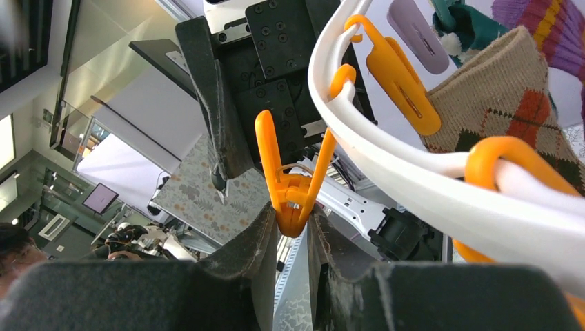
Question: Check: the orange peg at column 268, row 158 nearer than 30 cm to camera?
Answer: yes

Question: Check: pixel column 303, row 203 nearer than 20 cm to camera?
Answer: yes

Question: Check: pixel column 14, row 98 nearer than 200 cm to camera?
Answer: no

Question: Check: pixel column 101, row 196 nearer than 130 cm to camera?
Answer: no

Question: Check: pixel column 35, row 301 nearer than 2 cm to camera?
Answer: no

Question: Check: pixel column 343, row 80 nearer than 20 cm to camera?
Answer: yes

